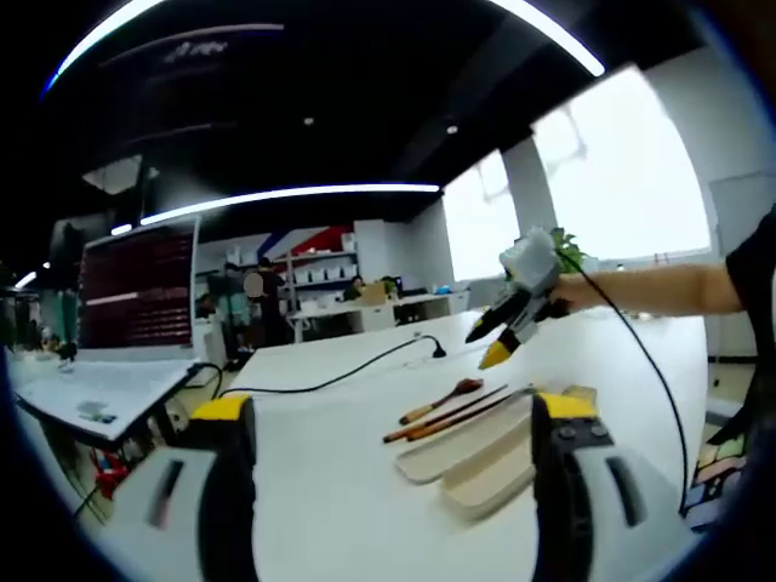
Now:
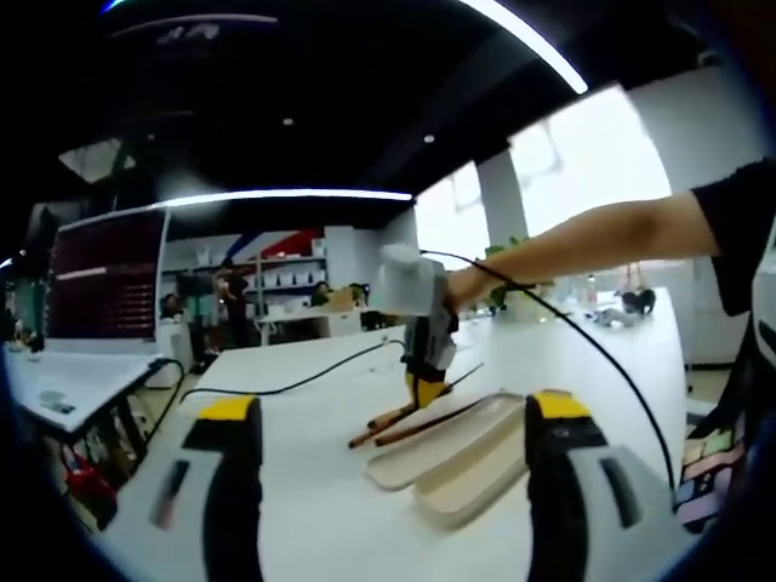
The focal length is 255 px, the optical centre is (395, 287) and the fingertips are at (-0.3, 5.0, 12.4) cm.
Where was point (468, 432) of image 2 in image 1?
[496, 427]
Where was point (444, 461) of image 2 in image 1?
[471, 455]
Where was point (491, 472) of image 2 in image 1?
[516, 466]
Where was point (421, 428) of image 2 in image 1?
[450, 423]
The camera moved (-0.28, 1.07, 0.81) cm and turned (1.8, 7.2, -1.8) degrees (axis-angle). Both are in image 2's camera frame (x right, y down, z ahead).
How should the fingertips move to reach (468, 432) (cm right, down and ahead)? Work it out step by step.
Match in image 1: (496, 427)
Lens distortion: too large to triangulate
Estimated depth ≈ 26.1 cm
Right of the camera ≈ 8.8 cm
Down from the camera ≈ 17.3 cm
From the fingertips = (right, down, depth) − fingertips = (8.8, 17.3, 26.1) − (-0.3, 5.0, 12.4) = (9.1, 12.3, 13.7) cm
Is that point where the fingertips would close? no
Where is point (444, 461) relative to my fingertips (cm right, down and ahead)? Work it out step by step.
Match in image 1: (471, 455)
Lens distortion: too large to triangulate
Estimated depth ≈ 20.1 cm
Right of the camera ≈ 4.7 cm
Down from the camera ≈ 16.8 cm
From the fingertips = (right, down, depth) − fingertips = (4.7, 16.8, 20.1) − (-0.3, 5.0, 12.4) = (5.0, 11.8, 7.7) cm
Is that point where the fingertips would close? no
